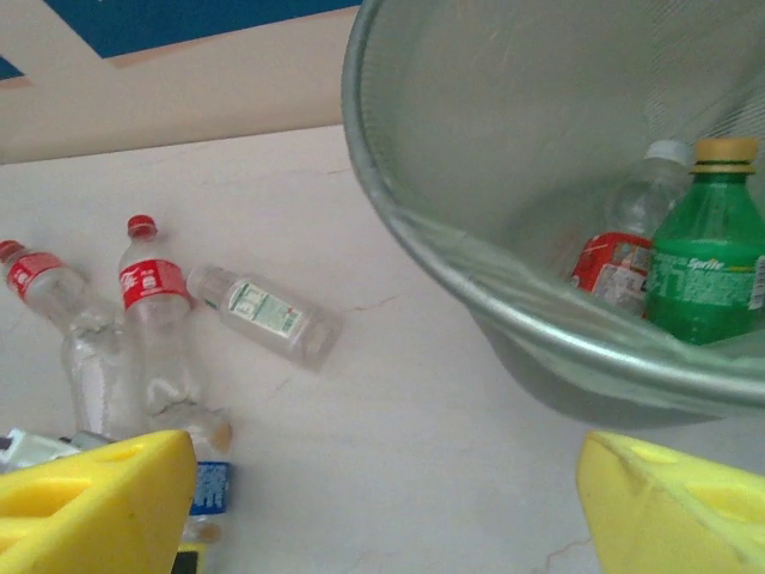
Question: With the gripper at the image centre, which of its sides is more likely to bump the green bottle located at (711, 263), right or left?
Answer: Right

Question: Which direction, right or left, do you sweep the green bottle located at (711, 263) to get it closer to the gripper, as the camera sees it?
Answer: Left

